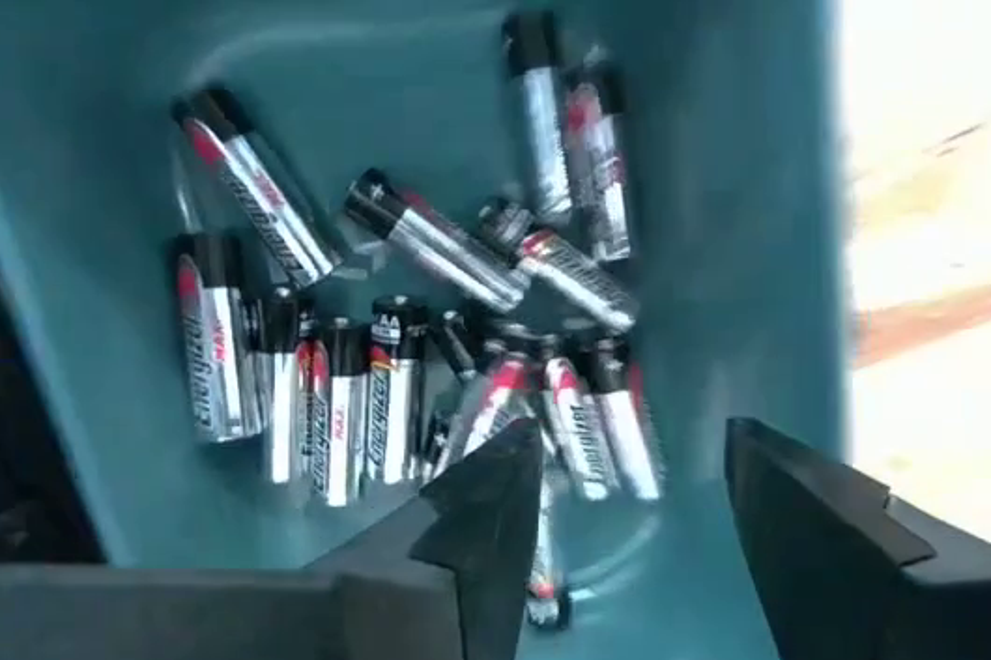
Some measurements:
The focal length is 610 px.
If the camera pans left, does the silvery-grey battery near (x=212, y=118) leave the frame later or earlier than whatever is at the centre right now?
Later.
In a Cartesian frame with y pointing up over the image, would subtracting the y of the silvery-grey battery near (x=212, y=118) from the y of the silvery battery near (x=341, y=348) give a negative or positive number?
Negative.
